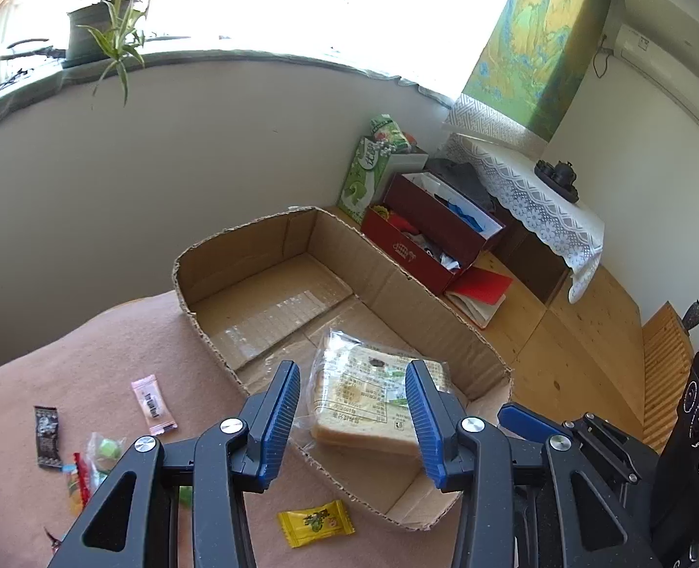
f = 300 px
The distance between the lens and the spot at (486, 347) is 0.243 m.
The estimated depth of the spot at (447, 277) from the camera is 0.724 m.
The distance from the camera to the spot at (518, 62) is 0.841 m.
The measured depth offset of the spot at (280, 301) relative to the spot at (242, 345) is 0.047 m.
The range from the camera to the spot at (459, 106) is 0.865 m.
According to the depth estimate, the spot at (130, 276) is 0.586 m from the camera.
